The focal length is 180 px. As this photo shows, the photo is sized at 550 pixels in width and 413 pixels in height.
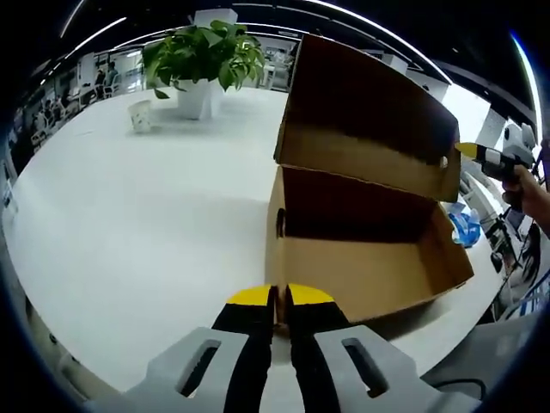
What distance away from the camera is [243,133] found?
0.43 metres

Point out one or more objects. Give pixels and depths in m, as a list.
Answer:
- white table (129, 215): 0.202 m
- raised lid (369, 120): 0.199 m
- shoe box (366, 258): 0.212 m

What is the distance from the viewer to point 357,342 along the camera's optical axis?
0.05 m

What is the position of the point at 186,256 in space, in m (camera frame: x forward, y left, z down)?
(0.190, 0.114, 0.062)

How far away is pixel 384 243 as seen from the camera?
0.23 m

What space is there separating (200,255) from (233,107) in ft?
1.79

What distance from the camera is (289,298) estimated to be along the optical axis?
0.10 metres

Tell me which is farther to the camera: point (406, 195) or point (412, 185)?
point (412, 185)

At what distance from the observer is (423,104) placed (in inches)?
6.98

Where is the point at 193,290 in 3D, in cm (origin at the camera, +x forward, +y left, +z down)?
(16.5, 9.6, 9.3)

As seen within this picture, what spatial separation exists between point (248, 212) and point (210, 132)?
0.27 metres

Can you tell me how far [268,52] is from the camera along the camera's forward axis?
4168 mm

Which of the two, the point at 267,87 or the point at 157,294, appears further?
the point at 267,87

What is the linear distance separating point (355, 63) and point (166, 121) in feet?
1.70

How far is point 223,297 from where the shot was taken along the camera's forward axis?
169 mm

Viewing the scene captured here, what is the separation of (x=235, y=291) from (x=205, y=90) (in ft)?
1.55

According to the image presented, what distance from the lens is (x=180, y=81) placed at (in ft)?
1.06
